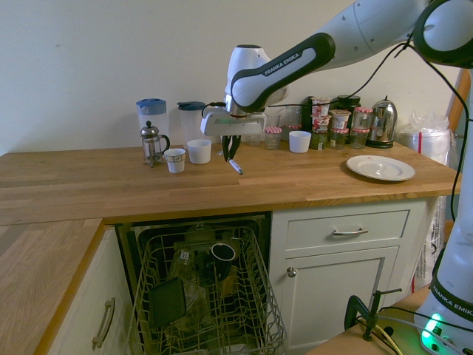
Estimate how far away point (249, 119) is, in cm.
88.3
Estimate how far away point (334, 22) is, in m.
0.582
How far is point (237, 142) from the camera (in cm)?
92.1
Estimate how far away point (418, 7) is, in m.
0.514
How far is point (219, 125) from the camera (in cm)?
85.3
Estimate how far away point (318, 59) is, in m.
0.589
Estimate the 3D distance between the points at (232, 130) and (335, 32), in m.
0.393
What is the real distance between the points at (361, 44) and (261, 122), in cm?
37.7
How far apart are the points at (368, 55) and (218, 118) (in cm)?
40.9
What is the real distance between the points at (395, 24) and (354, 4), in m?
0.090
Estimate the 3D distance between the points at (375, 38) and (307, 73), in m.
0.137
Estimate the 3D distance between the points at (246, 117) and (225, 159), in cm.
15.1
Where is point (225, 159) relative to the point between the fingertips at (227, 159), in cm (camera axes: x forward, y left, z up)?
-1.7, 0.4, -0.1
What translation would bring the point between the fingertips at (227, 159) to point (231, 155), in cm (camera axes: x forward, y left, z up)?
-1.7, -1.5, 1.1
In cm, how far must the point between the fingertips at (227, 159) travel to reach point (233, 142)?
7.0
